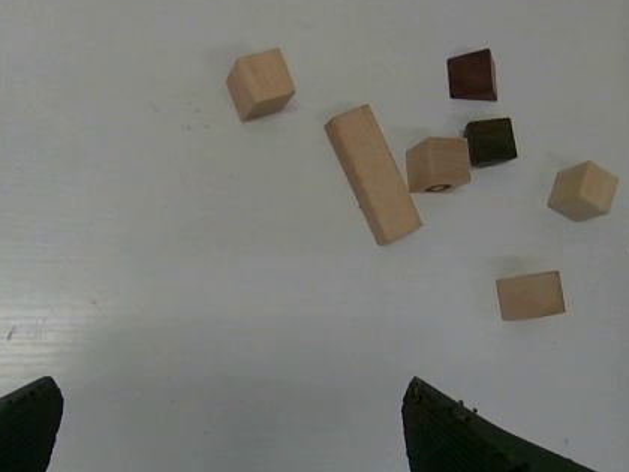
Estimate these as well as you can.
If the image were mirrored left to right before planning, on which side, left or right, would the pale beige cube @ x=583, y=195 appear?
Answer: left
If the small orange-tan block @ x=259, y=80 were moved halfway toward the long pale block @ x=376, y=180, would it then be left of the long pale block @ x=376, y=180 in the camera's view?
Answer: yes
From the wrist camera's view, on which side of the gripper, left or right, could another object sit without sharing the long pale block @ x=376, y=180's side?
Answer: left
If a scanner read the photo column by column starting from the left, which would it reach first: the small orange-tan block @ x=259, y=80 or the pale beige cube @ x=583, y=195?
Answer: the small orange-tan block
